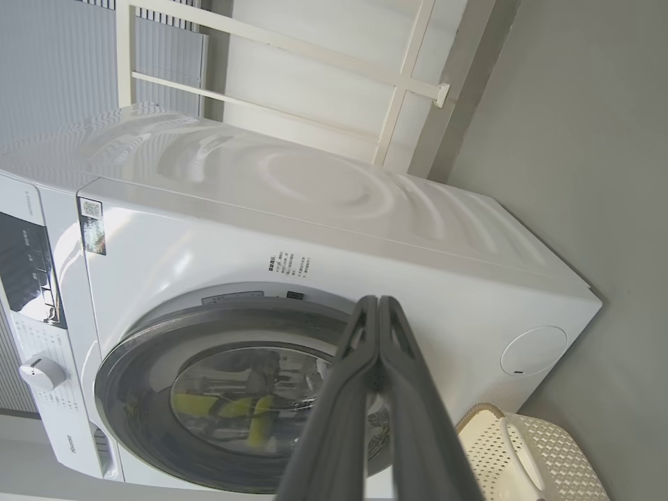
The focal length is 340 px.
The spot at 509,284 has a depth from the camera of forty centimetres.
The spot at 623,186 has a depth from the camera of forty-four centimetres.
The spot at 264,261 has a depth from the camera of thirty-eight centimetres.
